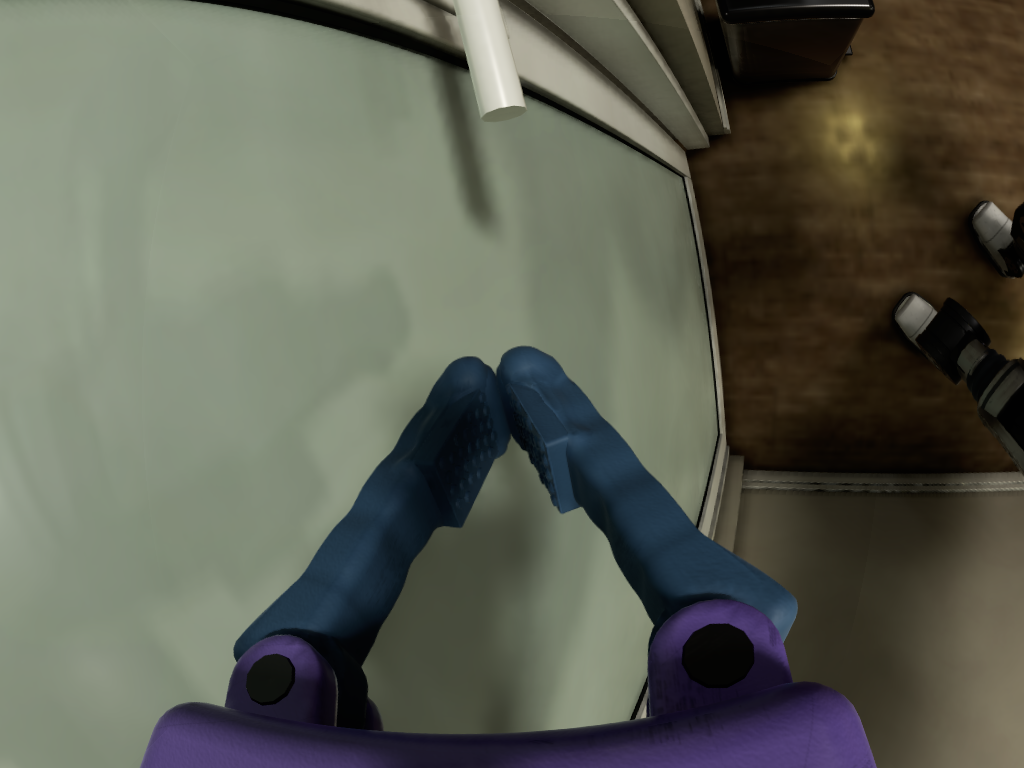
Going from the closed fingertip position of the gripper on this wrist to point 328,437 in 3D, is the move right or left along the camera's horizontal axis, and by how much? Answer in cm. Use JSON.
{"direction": "left", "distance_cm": 6.1}

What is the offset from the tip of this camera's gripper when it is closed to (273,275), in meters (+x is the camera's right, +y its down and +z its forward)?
(-0.075, -0.038, 0.001)

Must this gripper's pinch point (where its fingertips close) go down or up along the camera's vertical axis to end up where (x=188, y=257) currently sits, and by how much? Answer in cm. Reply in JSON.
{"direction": "up", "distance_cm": 3.9}

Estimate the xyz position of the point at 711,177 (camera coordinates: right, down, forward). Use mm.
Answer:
(502, -520, 1035)

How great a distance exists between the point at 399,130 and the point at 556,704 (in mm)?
375

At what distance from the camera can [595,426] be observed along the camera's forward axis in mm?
98

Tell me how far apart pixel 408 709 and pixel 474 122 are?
0.999ft

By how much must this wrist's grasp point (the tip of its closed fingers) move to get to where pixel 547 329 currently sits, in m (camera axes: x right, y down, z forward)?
(0.025, -0.038, 0.169)

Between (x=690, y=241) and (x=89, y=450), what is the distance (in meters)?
1.053

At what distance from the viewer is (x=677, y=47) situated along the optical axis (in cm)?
44.6

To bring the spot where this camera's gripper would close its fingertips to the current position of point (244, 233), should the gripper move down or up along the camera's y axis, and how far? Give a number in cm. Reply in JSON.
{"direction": "up", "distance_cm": 5.0}

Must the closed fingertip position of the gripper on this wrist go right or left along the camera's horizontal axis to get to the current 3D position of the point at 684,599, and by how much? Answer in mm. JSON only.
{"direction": "right", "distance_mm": 27}

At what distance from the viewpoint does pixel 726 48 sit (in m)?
0.870

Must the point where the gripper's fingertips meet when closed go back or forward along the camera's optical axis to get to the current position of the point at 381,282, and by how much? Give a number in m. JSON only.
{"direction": "forward", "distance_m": 0.044}

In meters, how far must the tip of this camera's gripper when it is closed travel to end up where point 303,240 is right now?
0.088

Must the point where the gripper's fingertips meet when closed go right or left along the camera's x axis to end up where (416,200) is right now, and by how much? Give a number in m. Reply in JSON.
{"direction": "left", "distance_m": 0.041}

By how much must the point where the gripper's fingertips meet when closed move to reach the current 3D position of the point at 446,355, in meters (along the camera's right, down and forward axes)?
(-0.028, -0.016, 0.078)

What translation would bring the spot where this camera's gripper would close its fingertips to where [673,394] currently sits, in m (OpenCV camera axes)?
(0.232, 0.012, 0.509)

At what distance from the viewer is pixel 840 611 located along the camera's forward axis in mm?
680

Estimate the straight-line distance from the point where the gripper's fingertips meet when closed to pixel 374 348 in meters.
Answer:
0.066
